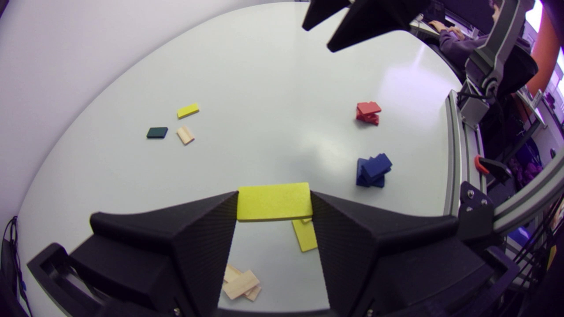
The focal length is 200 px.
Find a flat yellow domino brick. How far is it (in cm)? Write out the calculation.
Position in the image: (274, 202)
Edge pixels: (272, 184), (274, 220)
Size in pixels = √((274 − 272)² + (220 − 184)²) = 36 px
Real size ≈ 2.5 cm
Distance from the camera = focal length × real size / size in pixels = 200 × 2.5 / 36 = 13.9 cm
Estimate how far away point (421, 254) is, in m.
0.046
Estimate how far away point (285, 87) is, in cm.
37.8
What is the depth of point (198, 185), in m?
0.263
